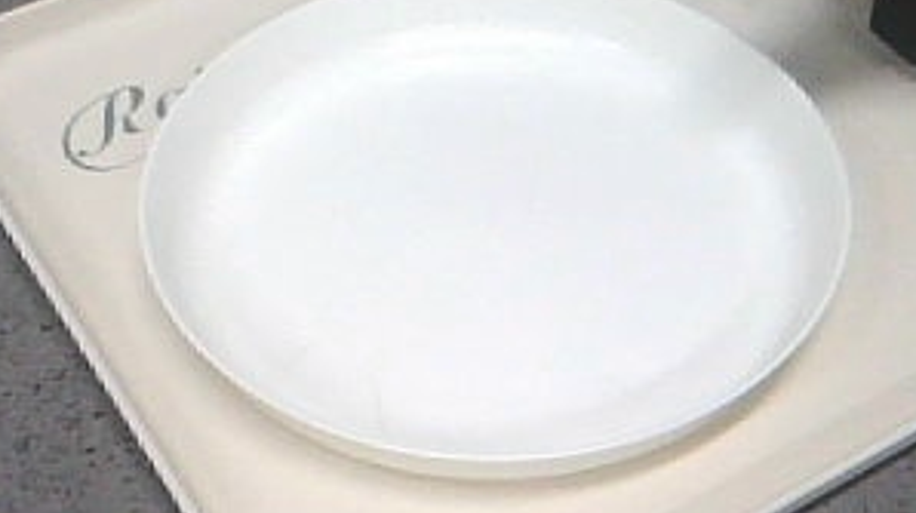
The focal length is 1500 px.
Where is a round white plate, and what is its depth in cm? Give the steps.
Pixel: (499, 222)
Edges: (142, 222), (846, 222)
Span in the image = 846 - 142 = 704 px
Actual span ≈ 18.0 cm
Depth = focal length · actual span / span in the image = 1500 · 18.0 / 704 = 38.4 cm
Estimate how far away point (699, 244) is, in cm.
39.6
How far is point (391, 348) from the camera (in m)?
0.377
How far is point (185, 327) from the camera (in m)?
0.361
